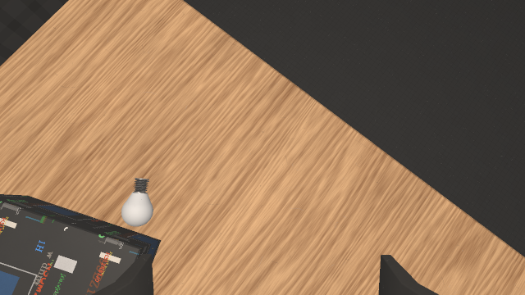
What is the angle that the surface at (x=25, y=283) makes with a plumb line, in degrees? 90°
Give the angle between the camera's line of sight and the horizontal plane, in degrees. 79°
